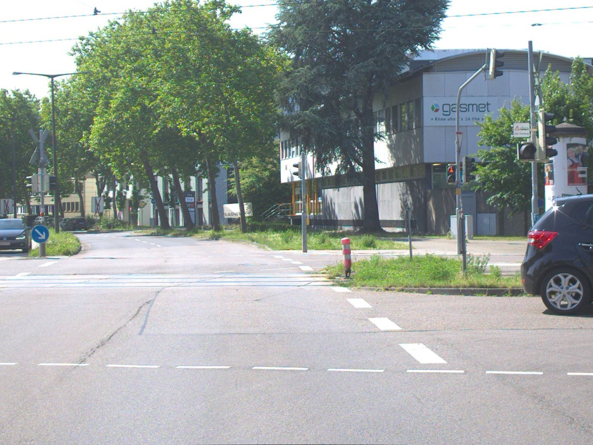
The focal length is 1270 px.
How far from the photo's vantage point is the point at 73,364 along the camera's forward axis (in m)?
12.1

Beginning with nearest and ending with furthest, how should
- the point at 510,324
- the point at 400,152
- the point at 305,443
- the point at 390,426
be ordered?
the point at 305,443 → the point at 390,426 → the point at 510,324 → the point at 400,152

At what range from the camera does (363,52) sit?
66304mm

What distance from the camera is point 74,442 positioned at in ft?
26.6

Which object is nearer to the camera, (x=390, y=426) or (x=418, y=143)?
(x=390, y=426)

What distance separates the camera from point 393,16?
64.3m

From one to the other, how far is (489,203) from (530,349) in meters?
51.0

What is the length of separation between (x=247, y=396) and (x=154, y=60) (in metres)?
65.5

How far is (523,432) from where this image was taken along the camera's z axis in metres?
8.49

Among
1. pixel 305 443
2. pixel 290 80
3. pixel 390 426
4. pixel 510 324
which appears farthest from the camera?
pixel 290 80

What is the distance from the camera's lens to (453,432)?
335 inches

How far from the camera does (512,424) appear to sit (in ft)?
28.9

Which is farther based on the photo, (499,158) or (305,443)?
(499,158)

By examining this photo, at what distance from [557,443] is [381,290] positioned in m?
13.0

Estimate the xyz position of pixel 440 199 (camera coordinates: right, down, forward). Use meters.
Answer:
(7.69, -1.20, 67.75)

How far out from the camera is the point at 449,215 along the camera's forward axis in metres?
66.3

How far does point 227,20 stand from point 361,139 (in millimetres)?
9054

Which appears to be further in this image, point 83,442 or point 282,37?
point 282,37

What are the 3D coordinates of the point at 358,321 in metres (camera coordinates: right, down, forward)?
(0.79, 1.25, 16.14)

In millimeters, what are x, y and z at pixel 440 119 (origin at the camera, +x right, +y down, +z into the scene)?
(7561, -5340, 66489)

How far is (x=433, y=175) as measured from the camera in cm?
6888

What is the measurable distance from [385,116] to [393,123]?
1.92ft

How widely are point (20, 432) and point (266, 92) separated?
5712 cm
